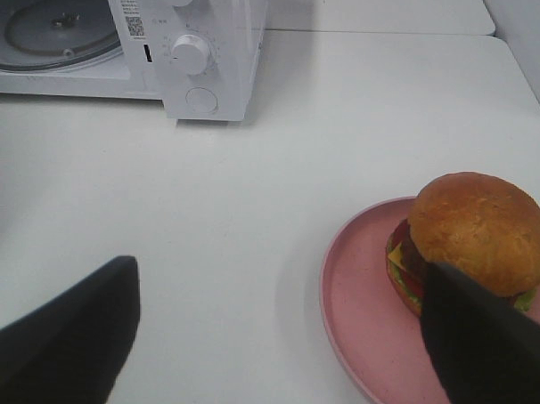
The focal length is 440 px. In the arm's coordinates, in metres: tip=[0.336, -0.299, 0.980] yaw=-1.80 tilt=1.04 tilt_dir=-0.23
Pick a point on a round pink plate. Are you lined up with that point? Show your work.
Round pink plate: at (356, 280)
Where the gripper would land, going straight down: below the picture
Gap right in the picture ≈ 0.065 m
Gap up in the picture ≈ 0.111 m
Picture right, in the arm's axes = (cos(yaw), sin(yaw)) = (cos(-1.80), sin(-1.80)) = (-0.227, -0.974)
Picture up, in the arm's axes = (-sin(yaw), cos(yaw)) = (0.974, -0.227)
Move = gap right × picture right + gap up × picture up = 0.065 × (-0.227, -0.974) + 0.111 × (0.974, -0.227) = (0.093, -0.089) m
Target = tip + move = (0.336, -0.299) + (0.093, -0.089) = (0.429, -0.388) m
Distance to move = √(0.093² + (-0.089)²) = 0.129 m
Lined up (within 0.02 m)? 0.129 ≥ 0.02, so no
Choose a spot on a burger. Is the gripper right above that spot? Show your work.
Burger: at (477, 230)
Where the gripper would land, going straight down: below the picture
Gap right in the picture ≈ 0.115 m
Gap up in the picture ≈ 0.086 m
Picture right, in the arm's axes = (cos(yaw), sin(yaw)) = (cos(-1.80), sin(-1.80)) = (-0.227, -0.974)
Picture up, in the arm's axes = (-sin(yaw), cos(yaw)) = (0.974, -0.227)
Move = gap right × picture right + gap up × picture up = 0.115 × (-0.227, -0.974) + 0.086 × (0.974, -0.227) = (0.058, -0.132) m
Target = tip + move = (0.336, -0.299) + (0.058, -0.132) = (0.394, -0.431) m
Distance to move = √(0.058² + (-0.132)²) = 0.144 m
Lined up (within 0.02 m)? 0.144 ≥ 0.02, so no
